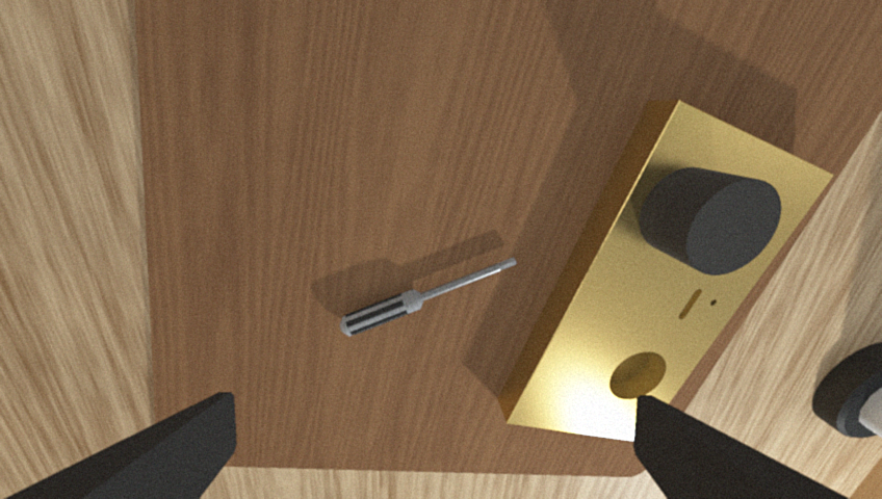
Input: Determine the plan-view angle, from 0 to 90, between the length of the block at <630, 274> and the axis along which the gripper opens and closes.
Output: approximately 71 degrees
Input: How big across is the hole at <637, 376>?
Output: approximately 4.1 cm
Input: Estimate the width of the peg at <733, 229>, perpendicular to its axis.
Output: approximately 4.6 cm
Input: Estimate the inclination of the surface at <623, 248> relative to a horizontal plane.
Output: approximately 0 degrees
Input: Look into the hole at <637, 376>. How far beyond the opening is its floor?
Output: approximately 1.5 cm
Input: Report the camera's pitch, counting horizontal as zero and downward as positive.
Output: approximately 66 degrees
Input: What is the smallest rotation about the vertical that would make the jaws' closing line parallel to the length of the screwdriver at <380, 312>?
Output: approximately 20 degrees
